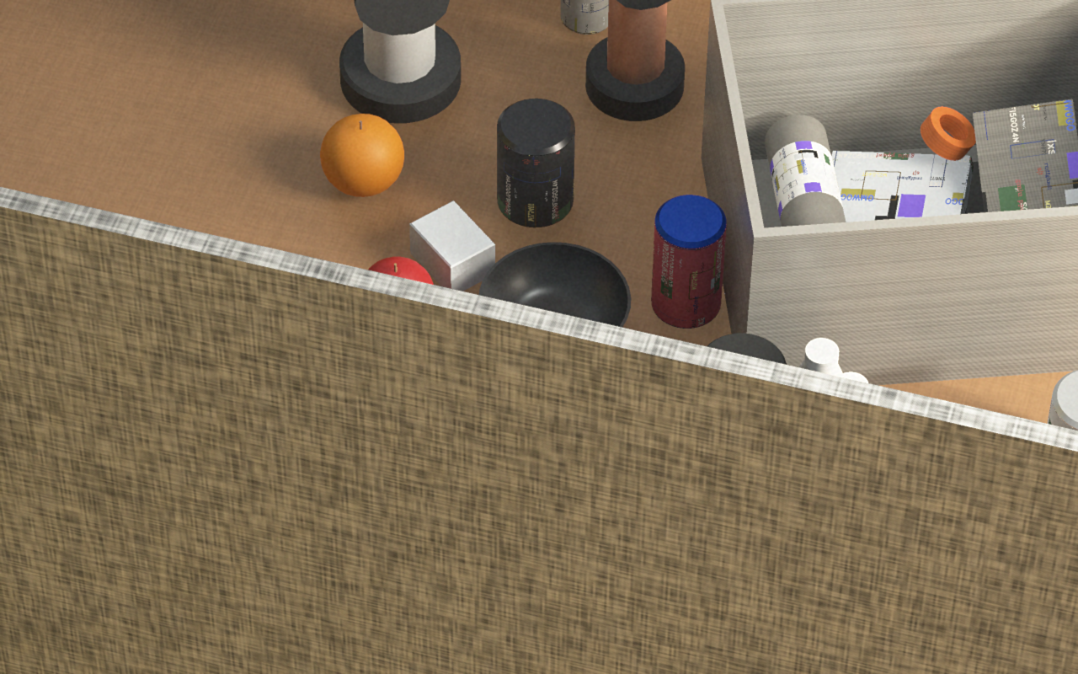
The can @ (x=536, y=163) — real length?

~13 cm

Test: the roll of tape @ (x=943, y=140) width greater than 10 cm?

no

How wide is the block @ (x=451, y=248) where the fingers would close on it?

~8 cm

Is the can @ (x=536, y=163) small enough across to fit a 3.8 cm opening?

no

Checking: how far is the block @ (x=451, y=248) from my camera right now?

~343 cm

